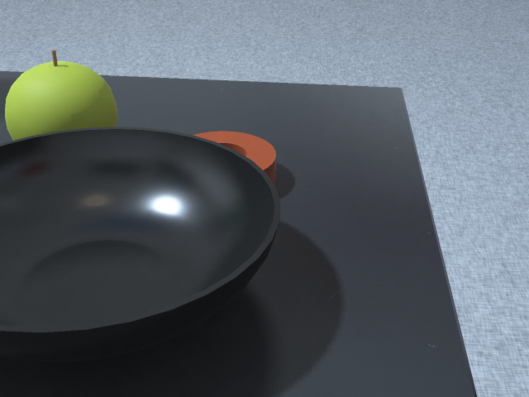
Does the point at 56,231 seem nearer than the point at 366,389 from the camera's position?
No

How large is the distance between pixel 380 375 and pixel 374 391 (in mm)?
11

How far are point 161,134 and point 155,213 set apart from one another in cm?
4.6

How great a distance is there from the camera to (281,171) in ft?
1.537

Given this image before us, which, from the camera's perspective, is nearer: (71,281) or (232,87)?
(71,281)

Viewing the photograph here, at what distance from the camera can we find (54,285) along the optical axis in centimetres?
34.9

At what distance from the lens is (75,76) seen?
442 mm

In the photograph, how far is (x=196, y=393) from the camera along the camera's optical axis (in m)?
0.293

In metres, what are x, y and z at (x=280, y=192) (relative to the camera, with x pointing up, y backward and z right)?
(0.004, -0.444, 0.010)

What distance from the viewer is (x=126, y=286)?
350 millimetres

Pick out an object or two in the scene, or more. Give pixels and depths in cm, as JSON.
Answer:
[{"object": "bowl", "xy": [123, 238], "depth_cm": 38.7}]

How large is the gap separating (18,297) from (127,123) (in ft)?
0.723

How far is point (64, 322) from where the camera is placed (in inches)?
12.81

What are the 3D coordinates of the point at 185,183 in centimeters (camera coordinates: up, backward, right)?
(0.9, -40.2, -4.5)

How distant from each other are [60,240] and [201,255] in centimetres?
8.0

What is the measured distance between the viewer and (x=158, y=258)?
371 millimetres

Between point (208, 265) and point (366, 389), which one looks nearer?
point (366, 389)

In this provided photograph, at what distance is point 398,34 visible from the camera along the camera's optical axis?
3.642 metres
